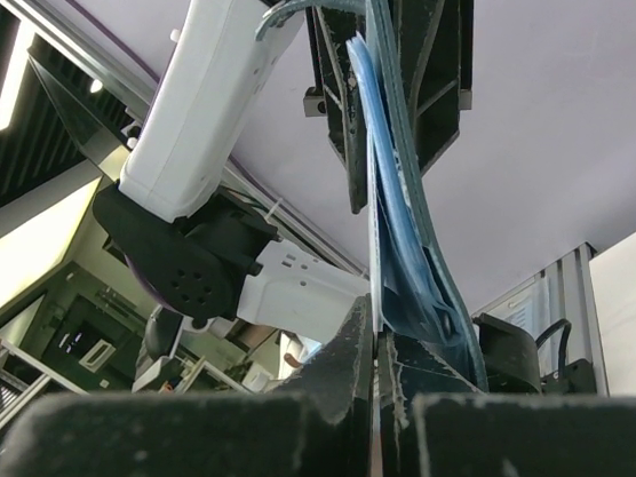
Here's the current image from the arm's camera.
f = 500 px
Estimate the true distance between point (16,213) and point (207,33). Give it in centimetres.
Approximately 450.7 centimetres.
Verify: point (343,13) has smaller depth from the camera than point (364,335). Answer yes or no.
No.
From where the camera stands, is point (325,391) or point (207,33) closer?
Point (325,391).
Compute the norm of the vector from point (36,189) to point (343,13). Give it in centimetres.
Approximately 479.8 centimetres.
